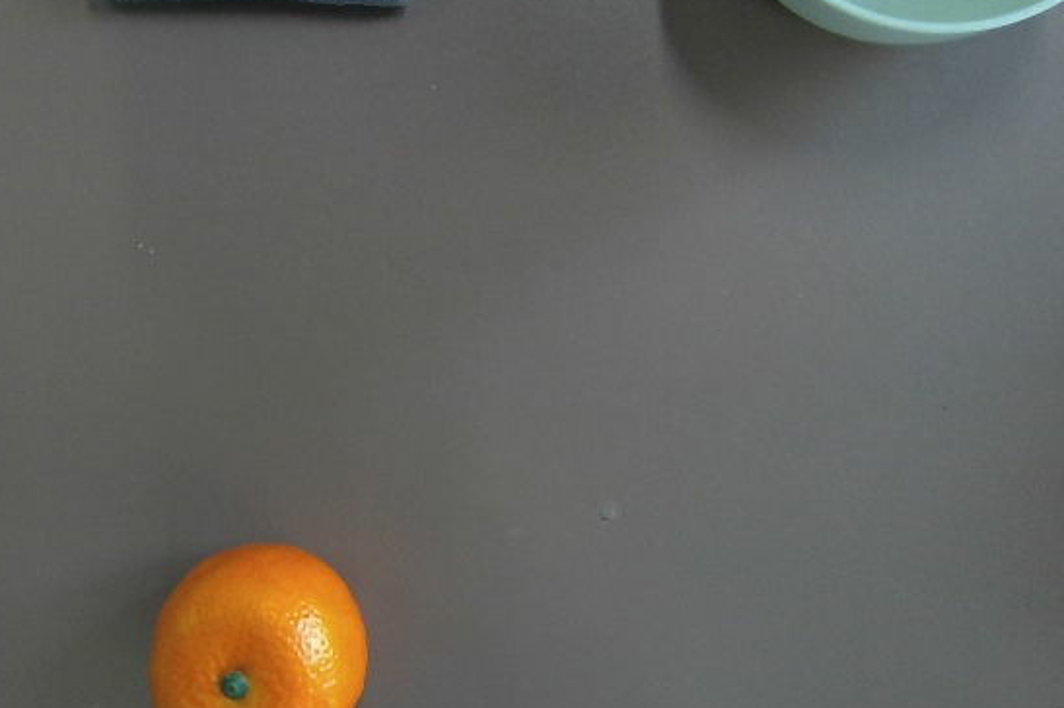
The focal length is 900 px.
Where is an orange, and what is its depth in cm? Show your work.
Position in the image: (257, 670)
Endpoints: (152, 658), (366, 658)
Span in the image = 366 - 152 = 214 px
True span ≈ 7.0 cm
Distance = focal length * true span / span in the image = 900 * 7.0 / 214 = 29.4 cm
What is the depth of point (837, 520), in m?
0.325
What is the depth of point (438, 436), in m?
0.335
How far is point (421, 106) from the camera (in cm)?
33.9
